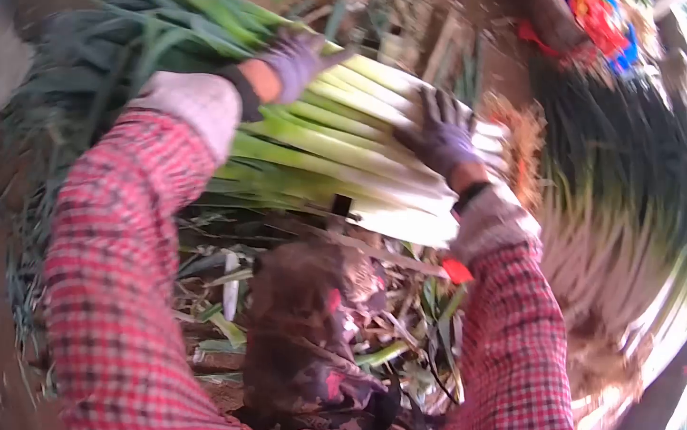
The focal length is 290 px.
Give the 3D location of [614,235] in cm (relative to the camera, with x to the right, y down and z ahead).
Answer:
(79.4, 8.5, 58.2)

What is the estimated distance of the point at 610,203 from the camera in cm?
60.4

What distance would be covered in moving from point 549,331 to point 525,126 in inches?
14.73

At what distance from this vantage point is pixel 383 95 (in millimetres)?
411

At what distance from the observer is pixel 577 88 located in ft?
2.431

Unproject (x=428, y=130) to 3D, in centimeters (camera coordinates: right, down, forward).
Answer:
(13.1, -12.7, 42.1)

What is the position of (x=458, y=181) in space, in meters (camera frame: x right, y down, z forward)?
(0.150, -0.041, 0.357)

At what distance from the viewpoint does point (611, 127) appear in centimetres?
62.1

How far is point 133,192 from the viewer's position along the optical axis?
0.151m

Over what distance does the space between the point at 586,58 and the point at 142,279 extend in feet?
4.974

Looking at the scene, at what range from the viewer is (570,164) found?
738 mm

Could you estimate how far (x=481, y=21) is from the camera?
2.946ft

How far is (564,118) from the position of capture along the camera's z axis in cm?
78.0

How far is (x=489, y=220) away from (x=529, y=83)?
2.961ft

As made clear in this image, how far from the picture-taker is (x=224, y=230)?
0.717 metres
